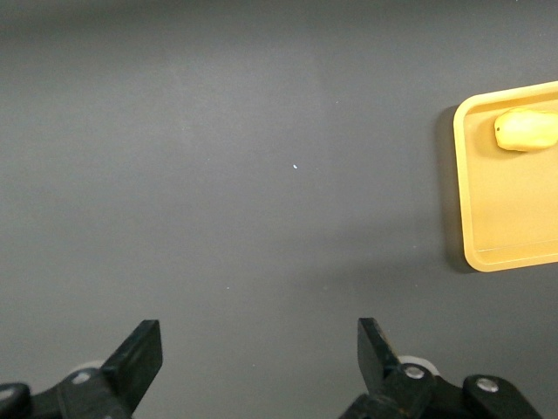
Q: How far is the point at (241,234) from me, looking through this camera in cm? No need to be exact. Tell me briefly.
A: It's 55 centimeters away.
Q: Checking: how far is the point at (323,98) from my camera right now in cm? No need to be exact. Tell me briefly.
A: It's 51 centimeters away.
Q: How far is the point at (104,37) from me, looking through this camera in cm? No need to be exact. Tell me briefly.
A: It's roughly 50 centimeters from the lens.
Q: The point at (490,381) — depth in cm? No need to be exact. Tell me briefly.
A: That's 10 centimeters.
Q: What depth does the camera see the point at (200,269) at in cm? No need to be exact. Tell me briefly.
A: The camera is 56 centimeters from the point at (200,269).
